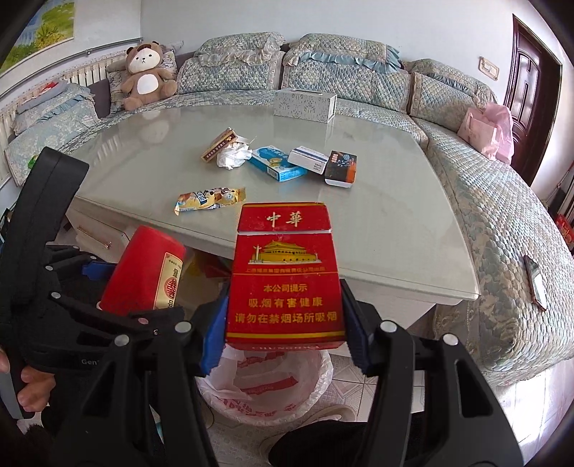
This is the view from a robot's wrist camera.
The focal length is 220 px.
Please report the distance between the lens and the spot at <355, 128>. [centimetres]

62.6

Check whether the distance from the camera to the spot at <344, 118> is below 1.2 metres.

yes

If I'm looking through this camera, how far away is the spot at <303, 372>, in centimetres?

46.9

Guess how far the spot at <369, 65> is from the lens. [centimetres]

114.3

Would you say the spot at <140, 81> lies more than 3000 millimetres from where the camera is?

no

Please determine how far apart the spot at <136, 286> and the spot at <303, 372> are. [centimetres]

48.2

